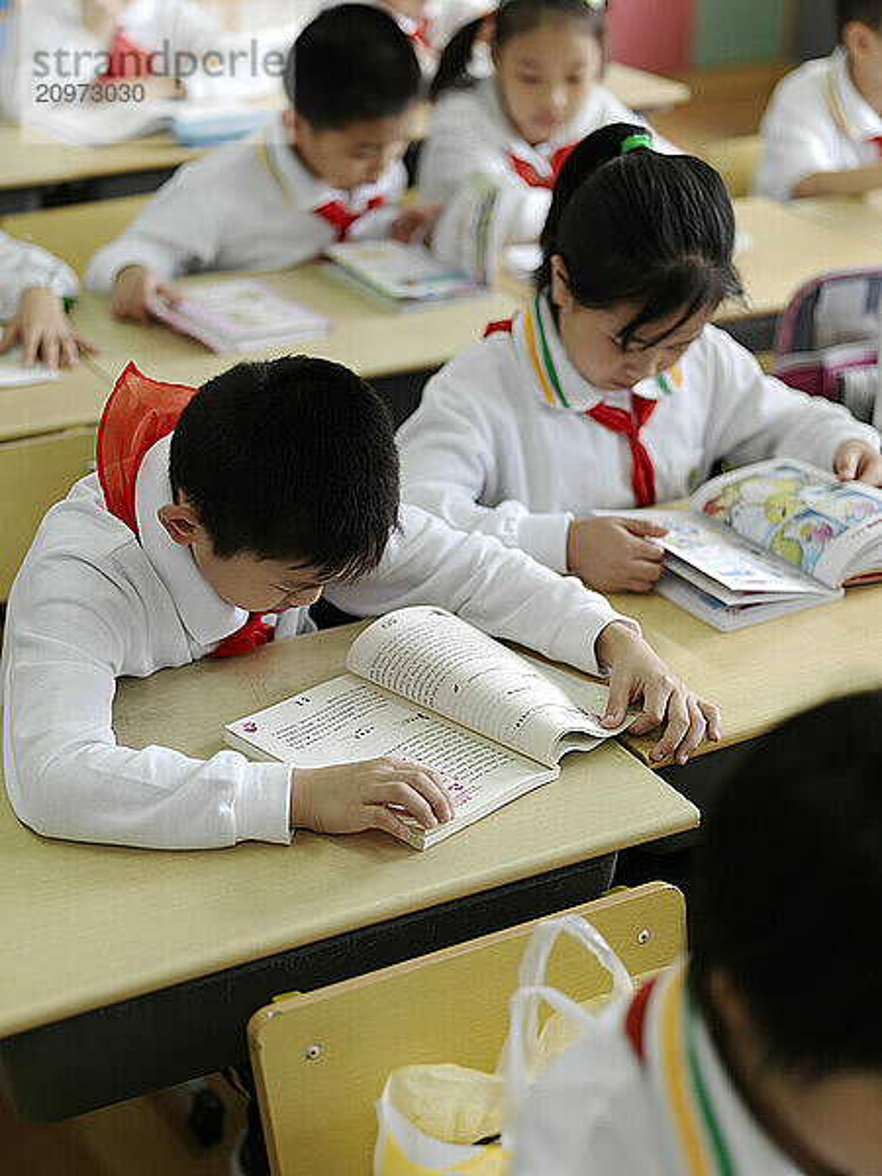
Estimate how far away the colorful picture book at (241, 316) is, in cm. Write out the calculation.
Edges: (159, 321), (320, 314)
Actual size ≈ 27.1 cm
Apparent size = sqrt((320 - 159)^2 + (321 - 314)^2) = 161 px
Focal length ≈ 1520 px
Distance = focal length * actual size / apparent size = 1520 * 27.1 / 161 = 255.9 cm
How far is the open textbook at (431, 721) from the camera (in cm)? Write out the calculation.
Edges: (226, 739), (623, 726)
Actual size ≈ 37.9 cm
Apparent size = sqrt((623 - 226)^2 + (739 - 726)^2) = 397 px
Distance = focal length * actual size / apparent size = 1520 * 37.9 / 397 = 145.1 cm
